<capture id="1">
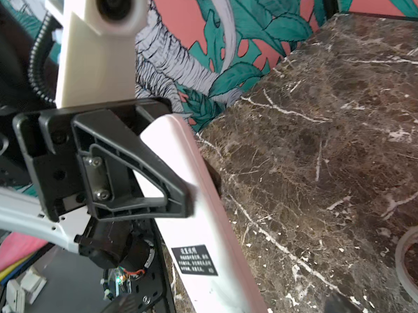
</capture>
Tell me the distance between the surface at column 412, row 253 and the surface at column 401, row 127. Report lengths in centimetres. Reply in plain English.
The distance separating the surface at column 412, row 253 and the surface at column 401, row 127 is roughly 19.9 centimeters.
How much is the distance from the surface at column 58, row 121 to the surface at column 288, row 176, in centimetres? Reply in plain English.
The distance of the surface at column 58, row 121 from the surface at column 288, row 176 is about 37.9 centimeters.
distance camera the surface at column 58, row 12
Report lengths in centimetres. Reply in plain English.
Seen from the camera, the surface at column 58, row 12 lies at a depth of 13.8 centimeters.
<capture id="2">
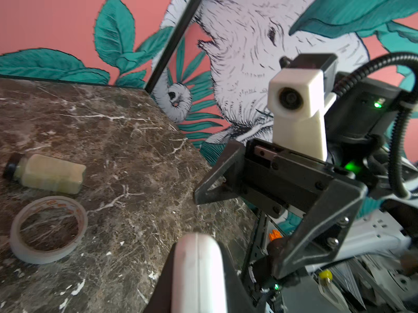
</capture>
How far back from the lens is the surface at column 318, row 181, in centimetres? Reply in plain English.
From the viewpoint of this photo, the surface at column 318, row 181 is 15.7 centimeters away.
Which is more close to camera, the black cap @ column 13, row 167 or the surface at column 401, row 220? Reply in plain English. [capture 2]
The black cap @ column 13, row 167 and the surface at column 401, row 220 differ in depth, and the closer of them is the black cap @ column 13, row 167.
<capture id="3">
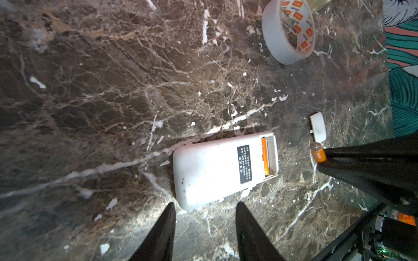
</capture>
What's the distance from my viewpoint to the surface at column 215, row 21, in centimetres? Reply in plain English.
The surface at column 215, row 21 is at a depth of 17.1 centimeters.
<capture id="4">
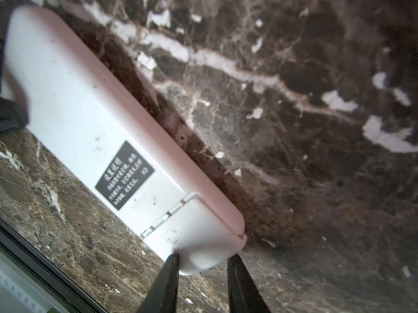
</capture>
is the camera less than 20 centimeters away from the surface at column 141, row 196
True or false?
true
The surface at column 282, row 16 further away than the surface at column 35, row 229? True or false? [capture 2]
true
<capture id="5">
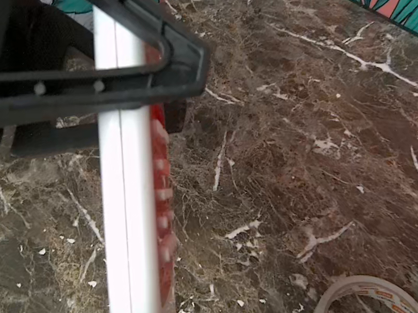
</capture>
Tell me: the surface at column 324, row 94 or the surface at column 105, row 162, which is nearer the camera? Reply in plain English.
Of the surface at column 105, row 162 and the surface at column 324, row 94, the one nearer the lens is the surface at column 105, row 162.
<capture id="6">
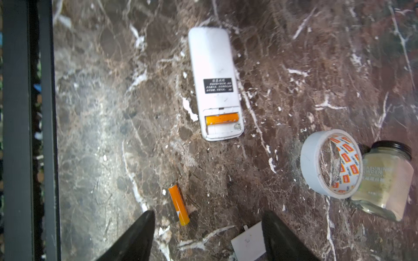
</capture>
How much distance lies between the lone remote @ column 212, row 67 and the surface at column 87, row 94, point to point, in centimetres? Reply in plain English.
The segment joining the lone remote @ column 212, row 67 and the surface at column 87, row 94 has a length of 14.3 centimeters.
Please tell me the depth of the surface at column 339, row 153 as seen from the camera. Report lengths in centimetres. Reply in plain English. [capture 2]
Looking through the camera, the surface at column 339, row 153 is about 23.0 centimeters away.
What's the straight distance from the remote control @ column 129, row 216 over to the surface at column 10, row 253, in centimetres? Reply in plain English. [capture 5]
The actual distance between the remote control @ column 129, row 216 and the surface at column 10, row 253 is close to 32.6 centimeters.
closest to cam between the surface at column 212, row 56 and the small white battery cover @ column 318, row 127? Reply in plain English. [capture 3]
Measured from the camera, the closer of the surface at column 212, row 56 and the small white battery cover @ column 318, row 127 is the surface at column 212, row 56.
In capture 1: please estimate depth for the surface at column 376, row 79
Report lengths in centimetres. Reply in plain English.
From where the picture was taken, the surface at column 376, row 79 is about 45.1 centimeters away.
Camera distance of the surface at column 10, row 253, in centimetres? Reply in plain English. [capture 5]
The surface at column 10, row 253 has a depth from the camera of 35.7 centimeters.
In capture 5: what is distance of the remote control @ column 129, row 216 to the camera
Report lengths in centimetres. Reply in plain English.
Seen from the camera, the remote control @ column 129, row 216 lies at a depth of 10.4 centimeters.
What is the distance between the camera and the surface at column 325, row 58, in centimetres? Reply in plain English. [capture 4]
The surface at column 325, row 58 appears at a camera distance of 6.5 centimeters.
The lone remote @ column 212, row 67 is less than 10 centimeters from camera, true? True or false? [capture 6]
false
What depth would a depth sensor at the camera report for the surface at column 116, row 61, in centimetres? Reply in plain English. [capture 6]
The image puts the surface at column 116, row 61 at a depth of 16.9 centimeters.
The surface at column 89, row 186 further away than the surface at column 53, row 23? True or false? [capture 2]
false
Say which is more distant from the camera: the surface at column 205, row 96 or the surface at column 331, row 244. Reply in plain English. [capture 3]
Comparing how far the surface at column 205, row 96 and the surface at column 331, row 244 are from the camera, the farther is the surface at column 331, row 244.
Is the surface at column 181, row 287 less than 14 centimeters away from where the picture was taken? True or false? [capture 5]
false
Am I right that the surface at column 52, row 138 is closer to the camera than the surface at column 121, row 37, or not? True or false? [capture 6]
true
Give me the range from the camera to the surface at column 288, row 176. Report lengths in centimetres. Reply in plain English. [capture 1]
From the lens, the surface at column 288, row 176 is about 43.1 centimeters away.
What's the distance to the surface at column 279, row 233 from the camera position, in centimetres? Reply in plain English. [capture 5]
Relative to the camera, the surface at column 279, row 233 sits at a depth of 35.9 centimeters.
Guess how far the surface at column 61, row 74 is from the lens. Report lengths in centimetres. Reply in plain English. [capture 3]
The image puts the surface at column 61, row 74 at a depth of 10.6 centimeters.
